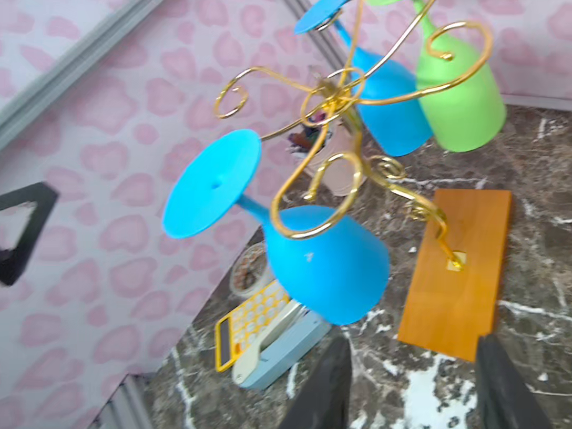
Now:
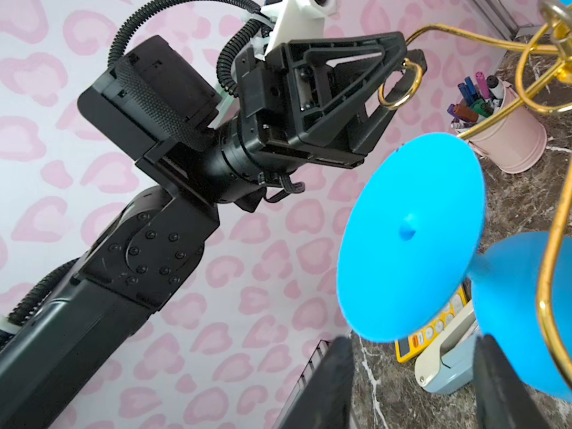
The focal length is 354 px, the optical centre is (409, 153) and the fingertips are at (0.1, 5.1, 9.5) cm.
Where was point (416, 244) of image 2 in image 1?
[219, 190]
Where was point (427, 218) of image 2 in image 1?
[229, 176]
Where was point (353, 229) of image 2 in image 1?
[181, 186]
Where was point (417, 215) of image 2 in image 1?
[224, 175]
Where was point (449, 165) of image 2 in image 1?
[246, 145]
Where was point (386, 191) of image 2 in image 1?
[207, 162]
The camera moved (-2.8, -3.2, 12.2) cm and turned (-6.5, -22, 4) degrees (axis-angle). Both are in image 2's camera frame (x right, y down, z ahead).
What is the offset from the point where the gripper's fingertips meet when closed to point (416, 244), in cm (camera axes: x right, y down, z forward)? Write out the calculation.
Same point in image 1: (219, 190)
Lens distortion: small
With the camera's turn undone = (219, 190) rotated by (6.5, 22, -4) degrees = (372, 155)
Shift in y = 155 − 244 = -89 px
Pixels from centre = 155 − 153 = 2 px
Depth = (focal length × move down − pixels from centre × move ahead) ÷ shift = (354 × (-3.2) − 2 × 12.2) ÷ (-89) = (-1132.8 − 24.4) ÷ (-89) = -1157.2 ÷ (-89) = 13.0 cm
Right of the camera ≈ 0.3 cm
Down from the camera ≈ 3.1 cm
Offset = (right, down, depth) − fingertips = (0.3, 3.1, 13.0) − (0.1, 5.1, 9.5) = (0.2, -2.0, 3.5) cm
Between the fingers? no
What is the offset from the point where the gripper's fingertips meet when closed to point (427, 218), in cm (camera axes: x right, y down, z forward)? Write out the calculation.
Same point in image 1: (229, 176)
Lens distortion: small
With the camera's turn undone = (229, 176) rotated by (6.5, 22, -4) degrees = (379, 142)
Shift in y = 142 − 218 = -76 px
Pixels from centre = 142 − 153 = -11 px
Depth = (focal length × move down − pixels from centre × move ahead) ÷ shift = (354 × (-3.2) − (-11) × 12.2) ÷ (-76) = (-1132.8 − (-134.2)) ÷ (-76) = -998.6 ÷ (-76) = 13.1 cm
Right of the camera ≈ 0.7 cm
Down from the camera ≈ 2.2 cm
Offset = (right, down, depth) − fingertips = (0.7, 2.2, 13.1) − (0.1, 5.1, 9.5) = (0.6, -2.9, 3.6) cm
Between the fingers? no
